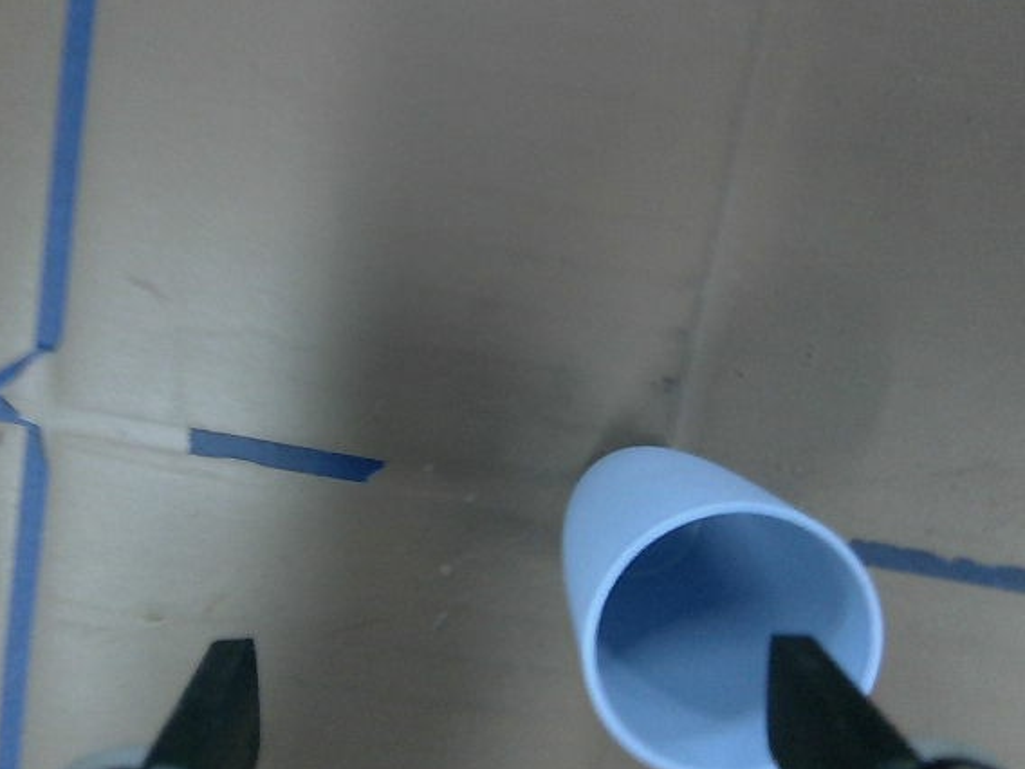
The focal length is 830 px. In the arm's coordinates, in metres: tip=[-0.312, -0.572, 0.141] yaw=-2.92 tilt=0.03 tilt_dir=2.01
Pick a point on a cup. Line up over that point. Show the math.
Cup: at (690, 565)
Spot straight below the gripper: (482, 437)
Offset right in the picture ≈ 0.078 m
Offset up in the picture ≈ -0.048 m
Picture right, in the arm's axes = (cos(yaw), sin(yaw)) = (cos(-2.92), sin(-2.92)) = (-0.976, -0.220)
Picture up, in the arm's axes = (-sin(yaw), cos(yaw)) = (0.220, -0.976)
Move = offset right × picture right + offset up × picture up = 0.078 × (-0.976, -0.220) + (-0.048) × (0.220, -0.976) = (-0.087, 0.030) m
Target = tip + move = (-0.312, -0.572) + (-0.087, 0.030) = (-0.399, -0.542) m
Length of the move = √((-0.087)² + 0.030²) = 0.092 m
Lined up before the move (within 0.02 m)? 0.092 ≥ 0.02, so no
